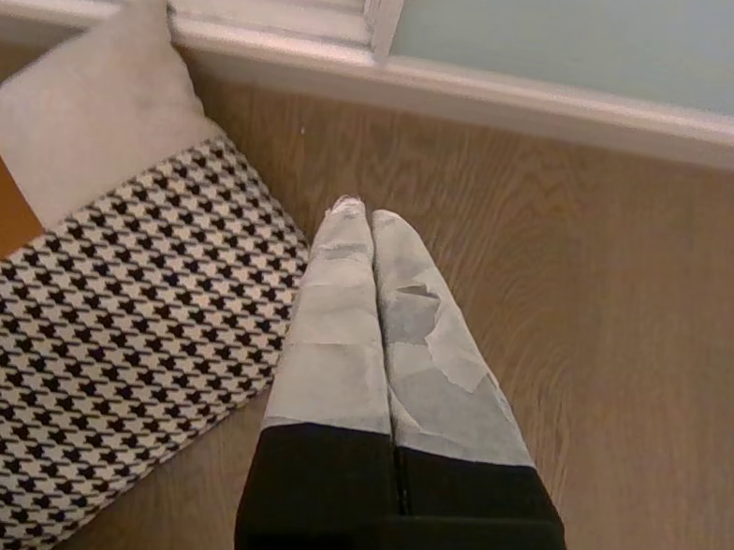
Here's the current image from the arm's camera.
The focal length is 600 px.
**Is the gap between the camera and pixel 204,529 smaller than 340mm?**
No

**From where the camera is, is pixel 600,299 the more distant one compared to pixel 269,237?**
Yes

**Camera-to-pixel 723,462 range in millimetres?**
719

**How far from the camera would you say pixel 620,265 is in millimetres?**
747

